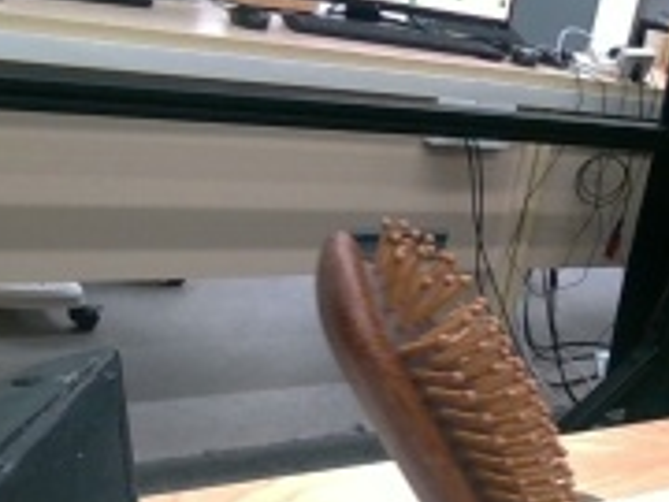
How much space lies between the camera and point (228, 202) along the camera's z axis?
143.7cm

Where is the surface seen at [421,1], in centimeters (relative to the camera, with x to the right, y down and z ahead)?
(18.9, -51.9, 173.6)

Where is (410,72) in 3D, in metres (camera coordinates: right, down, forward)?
(0.134, -0.302, 1.405)

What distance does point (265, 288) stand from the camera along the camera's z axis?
2.21 metres

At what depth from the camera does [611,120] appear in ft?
4.19

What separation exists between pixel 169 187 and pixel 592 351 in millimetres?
1116

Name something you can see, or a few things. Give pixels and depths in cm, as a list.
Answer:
- bristles (485, 392): 19.9 cm

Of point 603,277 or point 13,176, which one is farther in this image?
point 603,277

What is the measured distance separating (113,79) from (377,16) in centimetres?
85.8

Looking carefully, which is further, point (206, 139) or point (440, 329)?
point (206, 139)

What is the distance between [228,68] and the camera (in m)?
1.32

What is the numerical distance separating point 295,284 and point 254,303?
181mm

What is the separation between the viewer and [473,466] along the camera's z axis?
201 millimetres

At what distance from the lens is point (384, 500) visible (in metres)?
0.47

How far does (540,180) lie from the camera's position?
1612 millimetres

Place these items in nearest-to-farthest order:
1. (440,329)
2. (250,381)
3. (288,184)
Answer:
(440,329)
(288,184)
(250,381)

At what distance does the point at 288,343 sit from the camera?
6.373ft

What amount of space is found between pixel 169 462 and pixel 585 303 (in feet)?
3.62
